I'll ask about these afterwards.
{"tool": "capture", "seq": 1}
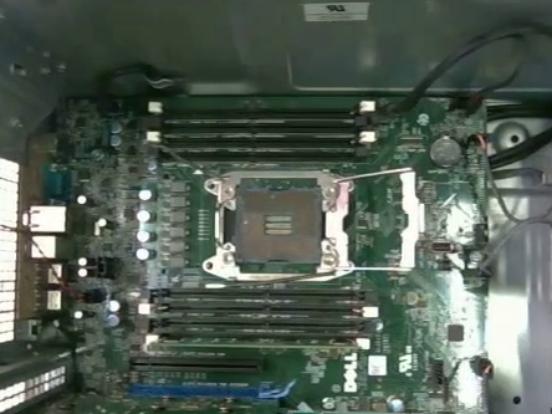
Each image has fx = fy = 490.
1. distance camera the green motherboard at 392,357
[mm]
320 millimeters
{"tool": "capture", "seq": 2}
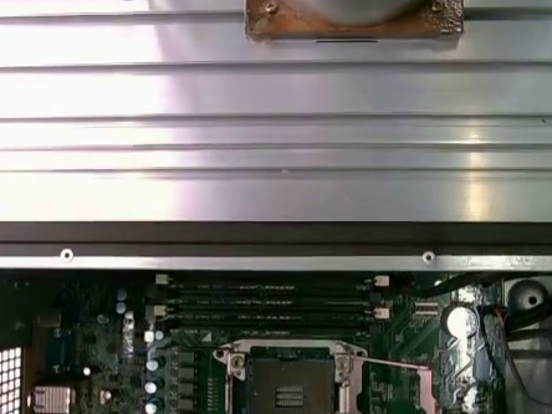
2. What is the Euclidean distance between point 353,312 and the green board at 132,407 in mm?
161 millimeters
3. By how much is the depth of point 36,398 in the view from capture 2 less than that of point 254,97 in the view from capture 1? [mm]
50 millimeters
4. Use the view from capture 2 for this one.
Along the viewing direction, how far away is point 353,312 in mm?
317 millimeters
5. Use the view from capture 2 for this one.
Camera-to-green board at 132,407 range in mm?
322 millimeters
